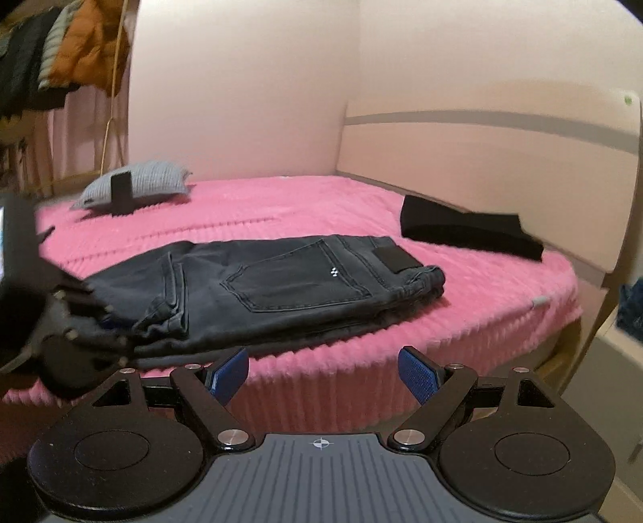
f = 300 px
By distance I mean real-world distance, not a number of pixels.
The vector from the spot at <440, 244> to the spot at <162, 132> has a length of 135.6 cm.
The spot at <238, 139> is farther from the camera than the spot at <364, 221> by 64.6 cm.
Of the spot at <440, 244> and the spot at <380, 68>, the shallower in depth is the spot at <440, 244>.
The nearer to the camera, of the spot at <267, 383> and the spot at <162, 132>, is the spot at <267, 383>.
